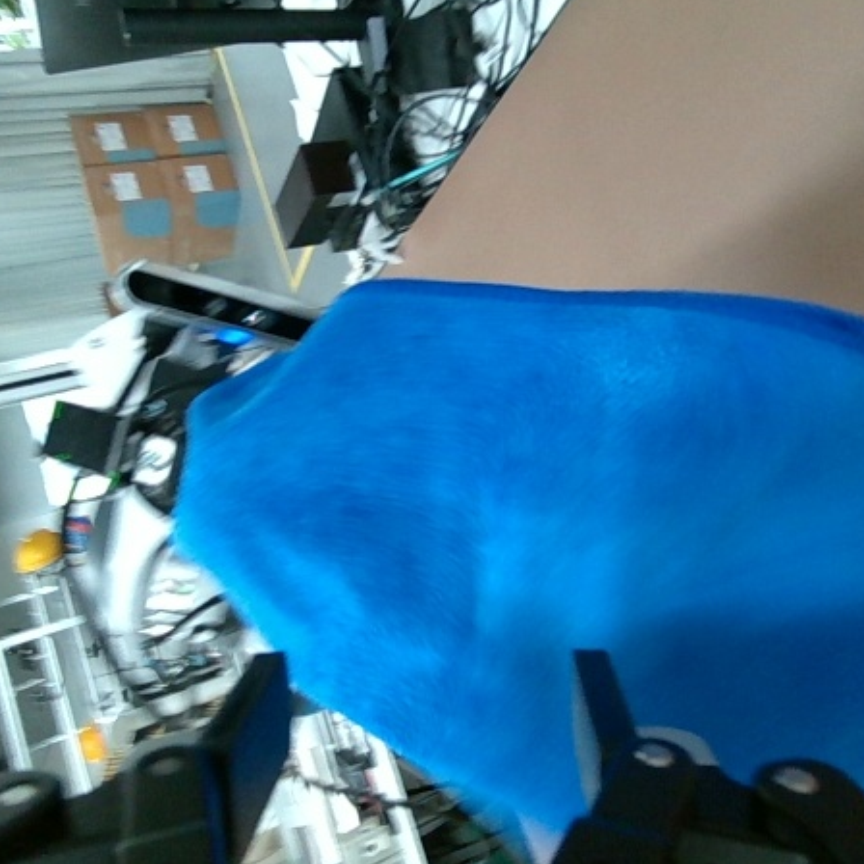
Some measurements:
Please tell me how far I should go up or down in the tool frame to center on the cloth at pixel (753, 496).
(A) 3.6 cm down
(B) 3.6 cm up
(B)
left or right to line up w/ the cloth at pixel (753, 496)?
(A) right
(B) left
(A)
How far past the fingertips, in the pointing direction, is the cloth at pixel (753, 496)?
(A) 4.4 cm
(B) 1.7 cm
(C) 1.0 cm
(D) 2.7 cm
(D)
